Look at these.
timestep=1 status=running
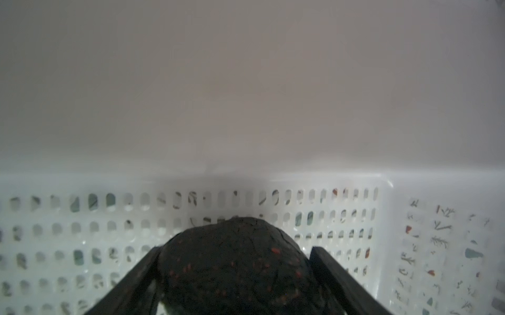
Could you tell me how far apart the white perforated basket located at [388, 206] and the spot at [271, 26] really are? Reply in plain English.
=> It's about 154 mm.
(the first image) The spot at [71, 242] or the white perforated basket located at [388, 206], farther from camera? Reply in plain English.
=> That would be the white perforated basket located at [388, 206].
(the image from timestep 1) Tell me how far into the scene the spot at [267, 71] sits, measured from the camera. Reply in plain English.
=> Looks like 115 mm.
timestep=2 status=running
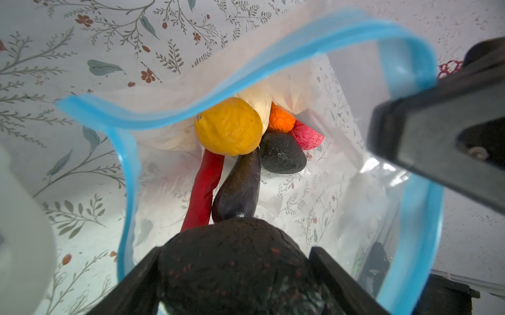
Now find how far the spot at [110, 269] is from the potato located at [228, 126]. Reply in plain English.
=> Approximately 175 mm.
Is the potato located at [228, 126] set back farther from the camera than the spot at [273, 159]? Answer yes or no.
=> No
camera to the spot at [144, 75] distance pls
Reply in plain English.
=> 225 mm, roughly.
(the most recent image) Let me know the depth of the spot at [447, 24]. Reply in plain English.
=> Estimated at 377 mm.
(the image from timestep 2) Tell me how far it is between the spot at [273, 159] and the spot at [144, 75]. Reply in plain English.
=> roughly 199 mm
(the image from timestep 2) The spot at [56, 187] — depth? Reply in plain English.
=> 163 mm, roughly.
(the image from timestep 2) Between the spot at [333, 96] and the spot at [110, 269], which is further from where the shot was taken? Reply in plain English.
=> The spot at [333, 96] is more distant.
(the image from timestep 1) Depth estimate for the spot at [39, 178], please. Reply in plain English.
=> 97 mm, roughly.
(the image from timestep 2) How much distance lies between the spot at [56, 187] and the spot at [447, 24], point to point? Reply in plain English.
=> Just about 714 mm.
